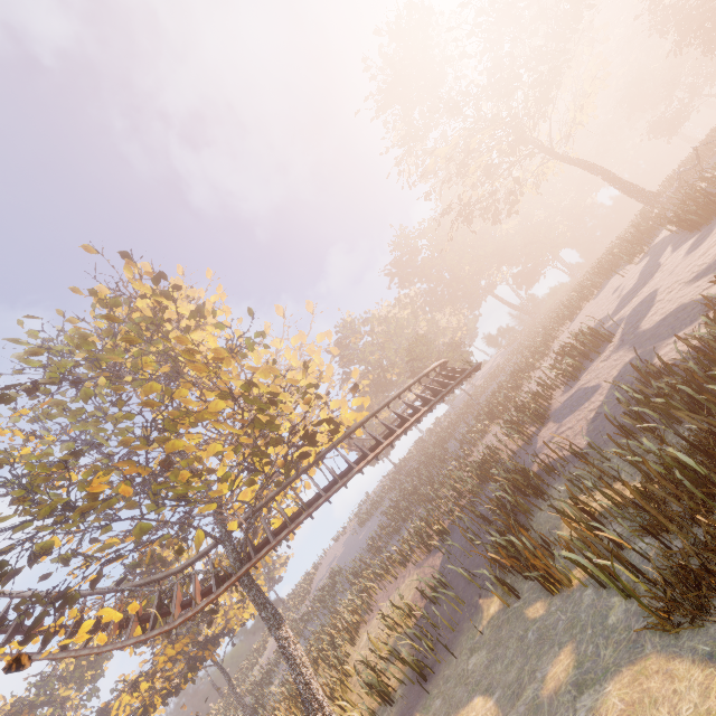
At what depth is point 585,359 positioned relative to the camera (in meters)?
16.2

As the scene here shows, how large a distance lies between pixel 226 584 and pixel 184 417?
6932mm

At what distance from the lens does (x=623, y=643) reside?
499cm

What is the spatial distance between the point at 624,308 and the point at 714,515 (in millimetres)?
15488

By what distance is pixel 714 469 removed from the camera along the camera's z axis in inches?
227

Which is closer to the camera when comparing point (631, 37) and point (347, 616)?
point (347, 616)

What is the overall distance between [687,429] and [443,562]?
11.2 m

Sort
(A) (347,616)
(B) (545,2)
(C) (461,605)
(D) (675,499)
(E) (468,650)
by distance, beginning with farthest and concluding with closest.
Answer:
1. (B) (545,2)
2. (A) (347,616)
3. (C) (461,605)
4. (E) (468,650)
5. (D) (675,499)

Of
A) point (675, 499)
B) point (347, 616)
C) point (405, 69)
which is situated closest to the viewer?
point (675, 499)

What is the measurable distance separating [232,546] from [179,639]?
18.2 metres

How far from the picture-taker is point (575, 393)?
15391 mm

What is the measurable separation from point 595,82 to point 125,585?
49178 mm

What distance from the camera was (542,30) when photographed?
28.6 m

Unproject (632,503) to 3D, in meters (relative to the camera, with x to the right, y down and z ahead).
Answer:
(5.82, 3.10, 7.59)

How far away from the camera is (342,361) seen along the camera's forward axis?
66625mm

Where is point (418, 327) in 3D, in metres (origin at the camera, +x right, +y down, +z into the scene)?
(9.95, -5.02, 58.41)

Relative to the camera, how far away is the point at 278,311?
16797 millimetres

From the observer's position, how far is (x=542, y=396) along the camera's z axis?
1773 cm

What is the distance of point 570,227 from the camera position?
74.9m

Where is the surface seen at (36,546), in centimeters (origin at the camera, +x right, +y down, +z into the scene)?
(-954, 559, 1062)

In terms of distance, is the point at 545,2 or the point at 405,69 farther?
the point at 405,69

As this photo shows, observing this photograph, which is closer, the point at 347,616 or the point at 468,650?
the point at 468,650

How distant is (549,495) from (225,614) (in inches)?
1122
